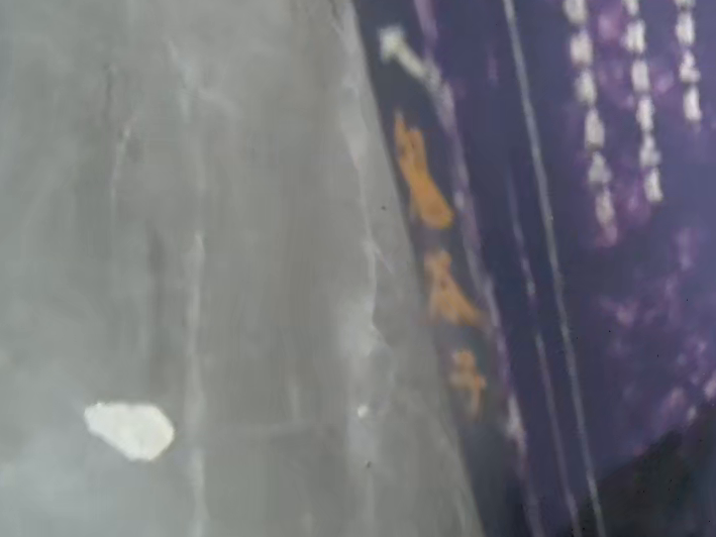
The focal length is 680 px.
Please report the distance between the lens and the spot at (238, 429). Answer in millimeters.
Approx. 136 mm
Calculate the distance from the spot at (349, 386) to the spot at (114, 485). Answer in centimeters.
Approx. 4.1 cm
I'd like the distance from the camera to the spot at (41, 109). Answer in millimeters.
Approx. 145 mm
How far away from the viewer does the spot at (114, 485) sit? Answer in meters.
Approx. 0.130 m
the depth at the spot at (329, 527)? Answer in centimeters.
Approx. 13.4 cm
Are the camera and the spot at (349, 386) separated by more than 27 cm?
No
